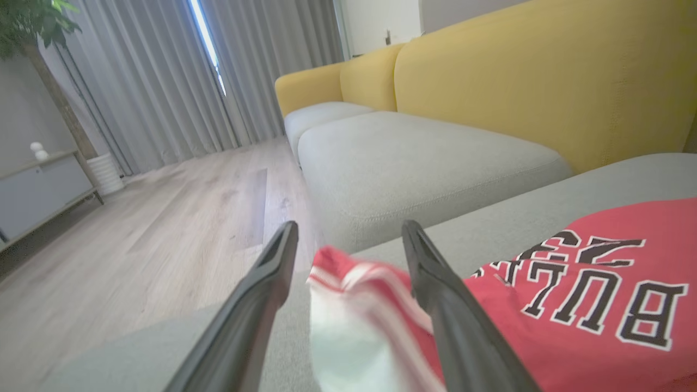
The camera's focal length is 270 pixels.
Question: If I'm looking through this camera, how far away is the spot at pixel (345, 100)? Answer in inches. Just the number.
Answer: 96.9

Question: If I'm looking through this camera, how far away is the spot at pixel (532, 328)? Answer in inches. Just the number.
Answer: 6.8

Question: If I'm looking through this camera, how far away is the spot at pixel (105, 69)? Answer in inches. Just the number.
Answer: 107.4

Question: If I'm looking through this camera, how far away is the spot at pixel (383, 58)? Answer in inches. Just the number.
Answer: 61.0

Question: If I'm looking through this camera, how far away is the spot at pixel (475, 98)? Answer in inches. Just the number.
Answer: 34.9

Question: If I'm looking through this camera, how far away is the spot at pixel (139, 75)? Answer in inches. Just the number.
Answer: 112.2

